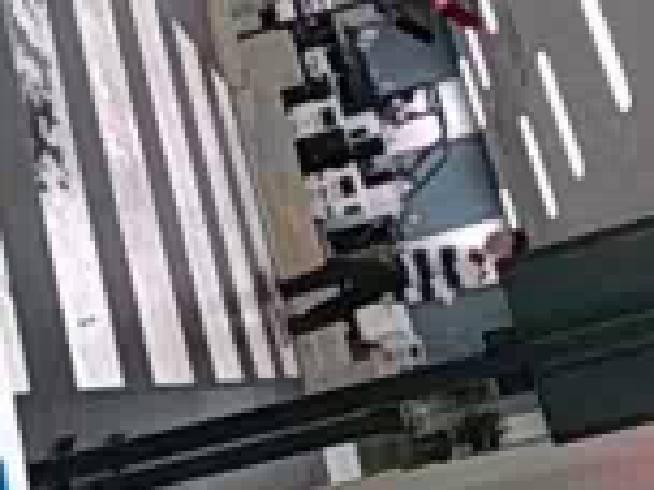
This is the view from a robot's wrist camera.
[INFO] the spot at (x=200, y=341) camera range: 419.6 cm
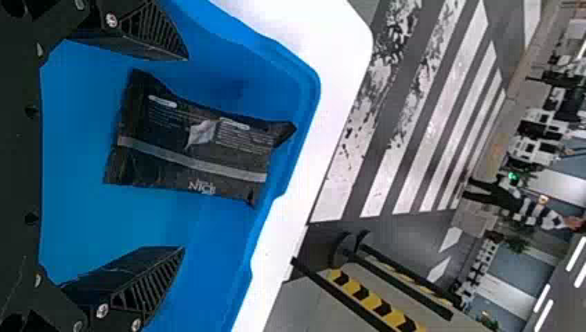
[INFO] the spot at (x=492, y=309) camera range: 1097.4 cm
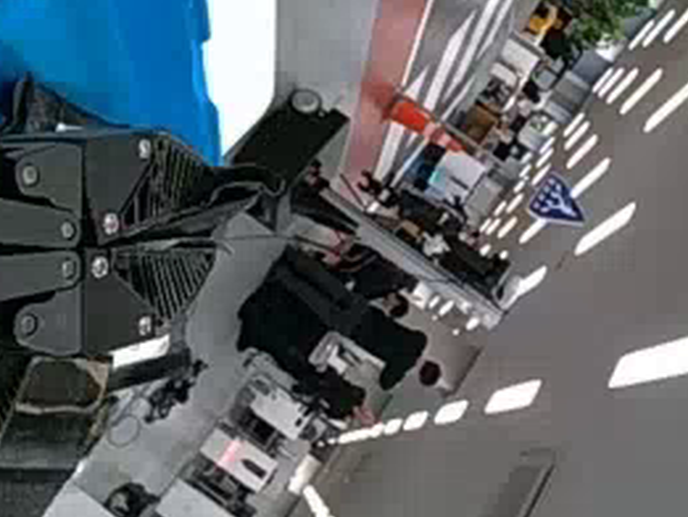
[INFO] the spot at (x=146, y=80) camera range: 49.9 cm
